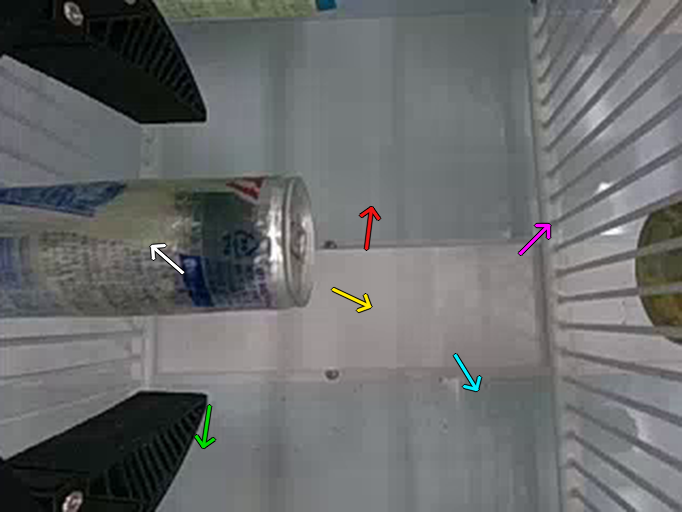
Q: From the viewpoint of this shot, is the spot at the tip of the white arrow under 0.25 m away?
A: Yes.
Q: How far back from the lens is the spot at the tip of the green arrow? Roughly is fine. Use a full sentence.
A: The spot at the tip of the green arrow has a depth from the camera of 0.33 m.
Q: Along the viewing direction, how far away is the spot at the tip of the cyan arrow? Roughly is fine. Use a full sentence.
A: Along the camera's viewing axis, the spot at the tip of the cyan arrow is 0.31 m out.
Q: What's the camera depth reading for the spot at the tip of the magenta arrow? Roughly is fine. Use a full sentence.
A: From the viewpoint of this photo, the spot at the tip of the magenta arrow is 0.30 m away.
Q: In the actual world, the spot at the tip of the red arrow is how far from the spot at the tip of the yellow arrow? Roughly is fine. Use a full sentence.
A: The spot at the tip of the red arrow and the spot at the tip of the yellow arrow sit about 0.07 m from each other.
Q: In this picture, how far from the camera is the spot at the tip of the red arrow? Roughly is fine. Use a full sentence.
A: The spot at the tip of the red arrow appears at a camera distance of 0.34 m.
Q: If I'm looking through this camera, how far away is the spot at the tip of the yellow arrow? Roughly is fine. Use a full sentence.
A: The photo places the spot at the tip of the yellow arrow at a depth of 0.32 m.
